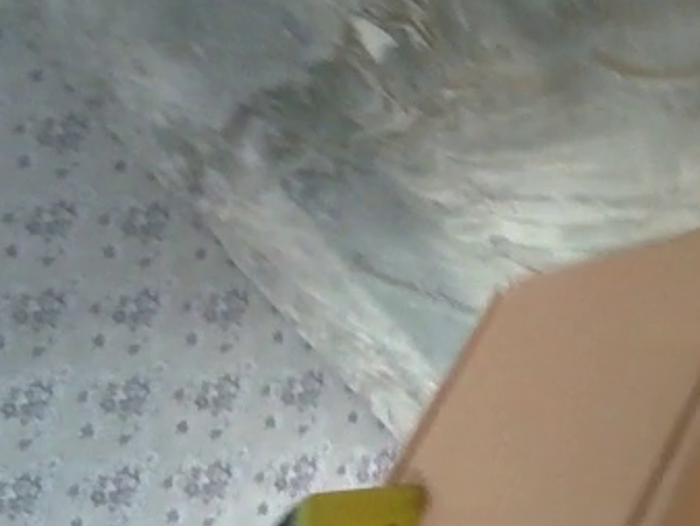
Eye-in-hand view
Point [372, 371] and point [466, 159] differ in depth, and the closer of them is point [466, 159].
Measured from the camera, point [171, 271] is 82.9cm away.
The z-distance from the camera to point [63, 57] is 72.7cm.
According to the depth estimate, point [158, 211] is 83.4cm from the camera.
